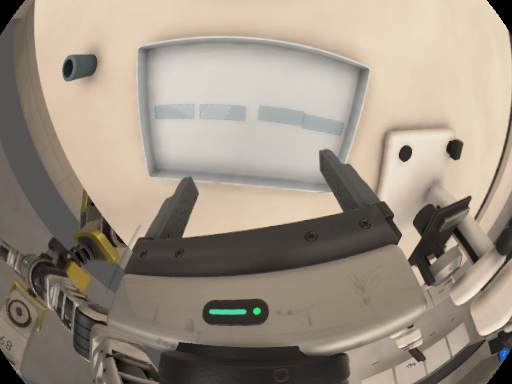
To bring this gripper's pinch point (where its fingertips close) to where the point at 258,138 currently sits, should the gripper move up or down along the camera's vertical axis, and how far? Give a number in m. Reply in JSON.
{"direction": "up", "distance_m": 0.074}

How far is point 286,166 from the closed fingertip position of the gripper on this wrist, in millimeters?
188

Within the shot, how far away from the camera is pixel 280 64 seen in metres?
0.225

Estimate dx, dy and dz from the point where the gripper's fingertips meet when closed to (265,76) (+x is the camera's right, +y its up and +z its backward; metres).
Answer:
(0.015, 0.159, -0.085)

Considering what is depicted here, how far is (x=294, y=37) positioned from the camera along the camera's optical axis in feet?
0.656

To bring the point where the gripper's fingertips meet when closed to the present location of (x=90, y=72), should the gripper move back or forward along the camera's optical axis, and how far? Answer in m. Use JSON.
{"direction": "forward", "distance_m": 0.034}

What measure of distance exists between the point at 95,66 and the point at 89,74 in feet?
0.064

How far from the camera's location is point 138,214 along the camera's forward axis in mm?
408

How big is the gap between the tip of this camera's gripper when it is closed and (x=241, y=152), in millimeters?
171

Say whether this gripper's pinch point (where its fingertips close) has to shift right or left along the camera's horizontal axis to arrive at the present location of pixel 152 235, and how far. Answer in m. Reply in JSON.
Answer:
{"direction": "left", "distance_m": 0.062}

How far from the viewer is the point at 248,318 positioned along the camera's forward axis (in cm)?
3.9

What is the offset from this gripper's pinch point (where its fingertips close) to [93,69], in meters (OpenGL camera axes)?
(-0.313, 0.220, -0.036)

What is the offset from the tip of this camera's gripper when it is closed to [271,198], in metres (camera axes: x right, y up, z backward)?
(0.033, -0.030, -0.224)

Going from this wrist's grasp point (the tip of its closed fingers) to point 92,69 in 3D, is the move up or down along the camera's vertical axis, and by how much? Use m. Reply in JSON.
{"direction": "up", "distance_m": 0.218}

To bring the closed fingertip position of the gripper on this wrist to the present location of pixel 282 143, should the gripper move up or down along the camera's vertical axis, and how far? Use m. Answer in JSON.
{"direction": "up", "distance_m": 0.067}

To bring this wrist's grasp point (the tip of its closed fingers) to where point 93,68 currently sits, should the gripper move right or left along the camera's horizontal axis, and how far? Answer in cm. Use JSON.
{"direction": "left", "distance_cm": 31.1}

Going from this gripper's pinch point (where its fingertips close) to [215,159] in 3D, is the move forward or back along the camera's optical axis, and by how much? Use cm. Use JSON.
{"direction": "forward", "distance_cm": 16.8}

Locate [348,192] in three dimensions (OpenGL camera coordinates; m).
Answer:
(0.052, 0.000, -0.092)
